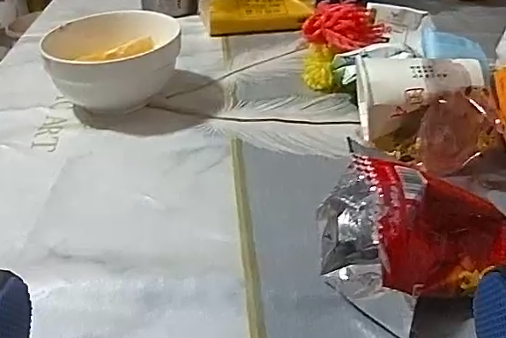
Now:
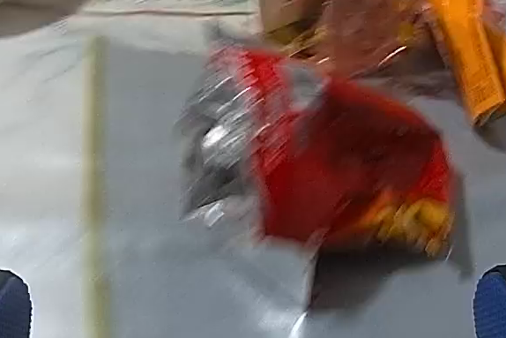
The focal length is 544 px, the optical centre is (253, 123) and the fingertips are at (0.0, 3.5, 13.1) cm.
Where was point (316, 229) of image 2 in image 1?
[417, 285]
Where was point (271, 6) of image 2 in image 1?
[378, 121]
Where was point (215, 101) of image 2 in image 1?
[347, 195]
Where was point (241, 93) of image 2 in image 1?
[370, 190]
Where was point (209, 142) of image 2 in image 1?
[339, 224]
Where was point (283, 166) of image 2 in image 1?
[397, 239]
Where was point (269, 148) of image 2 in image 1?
[388, 227]
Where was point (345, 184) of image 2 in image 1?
[436, 253]
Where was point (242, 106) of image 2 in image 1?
[367, 198]
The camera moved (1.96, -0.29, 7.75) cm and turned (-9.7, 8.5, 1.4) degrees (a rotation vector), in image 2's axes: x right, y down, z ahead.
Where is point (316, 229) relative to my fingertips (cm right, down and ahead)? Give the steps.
In image 1: (417, 285)
Lens distortion: too large to triangulate
Depth by eye ~ 16.5 cm
Right of the camera = (x - centre x) * depth / focal length = (316 - 253) * 16.5 / 544 = 1.9 cm
Down from the camera = (y - centre y) * depth / focal length = (229 - 123) * 16.5 / 544 = 3.2 cm
From the fingertips = (right, down, depth) - fingertips = (1.9, 3.2, 16.5) - (0.0, 3.5, 13.1) = (1.9, -0.3, 3.4) cm
Between the fingers? no
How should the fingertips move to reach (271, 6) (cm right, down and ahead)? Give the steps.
In image 1: (378, 121)
Lens distortion: too large to triangulate
Depth by eye ~ 26.3 cm
Right of the camera = (x - centre x) * depth / focal length = (271 - 253) * 26.3 / 544 = 0.9 cm
Down from the camera = (y - centre y) * depth / focal length = (6 - 123) * 26.3 / 544 = -5.7 cm
From the fingertips = (right, down, depth) - fingertips = (0.9, -5.7, 26.3) - (0.0, 3.5, 13.1) = (0.9, -9.2, 13.2) cm
Between the fingers? no
